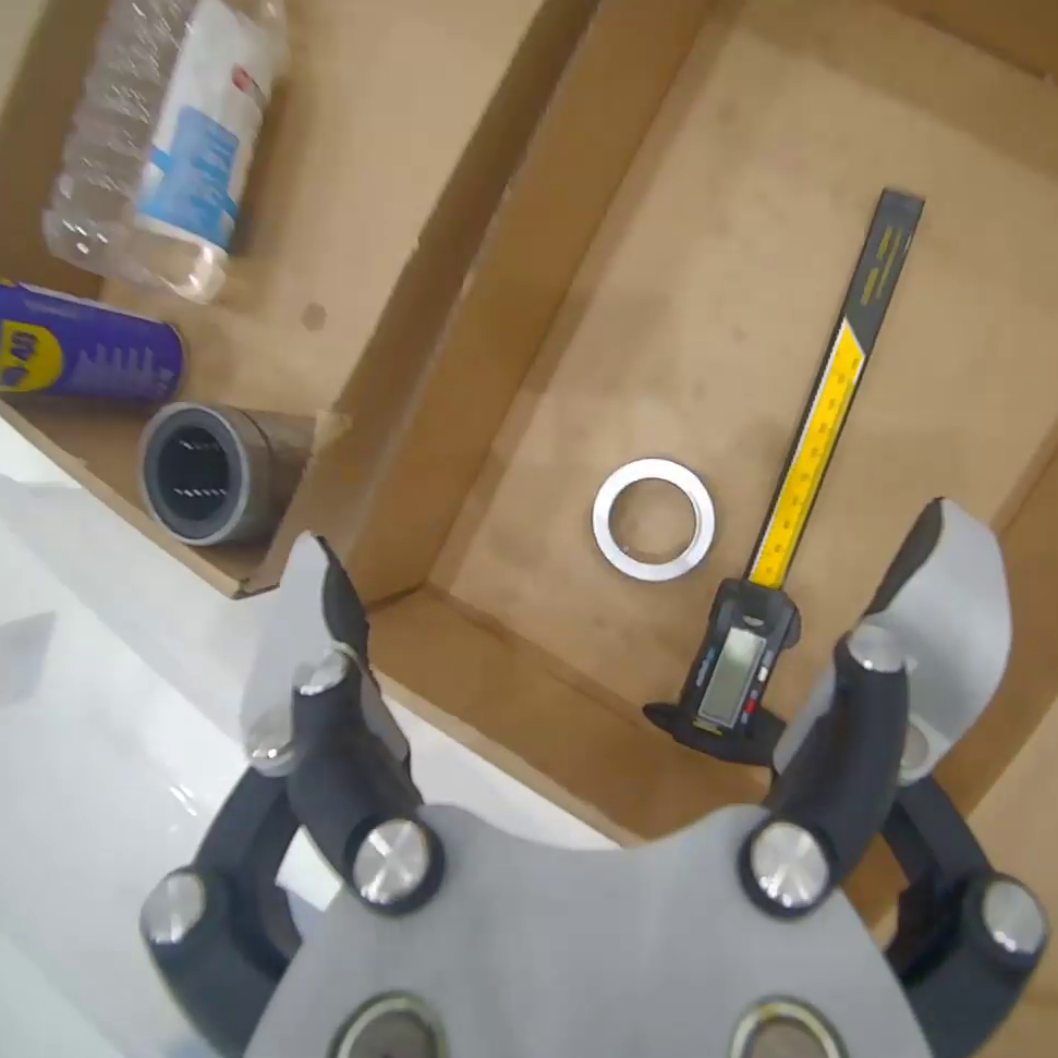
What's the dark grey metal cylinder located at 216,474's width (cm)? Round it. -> I'd estimate 6 cm.
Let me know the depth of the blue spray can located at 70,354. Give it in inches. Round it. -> The blue spray can located at 70,354 sits about 8 in away.
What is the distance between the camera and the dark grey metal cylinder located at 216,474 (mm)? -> The camera is 194 mm from the dark grey metal cylinder located at 216,474.
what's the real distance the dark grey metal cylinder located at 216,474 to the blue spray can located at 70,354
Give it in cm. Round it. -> About 9 cm, straight-line.
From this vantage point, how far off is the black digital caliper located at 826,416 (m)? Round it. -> 0.20 m from the camera.
